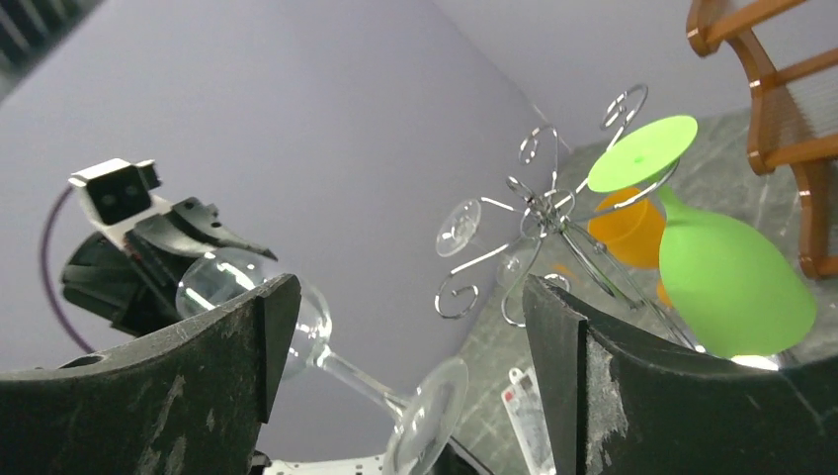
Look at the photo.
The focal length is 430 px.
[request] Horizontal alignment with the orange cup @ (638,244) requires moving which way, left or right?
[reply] right
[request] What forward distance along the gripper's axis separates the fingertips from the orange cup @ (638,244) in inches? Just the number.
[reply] 9.5
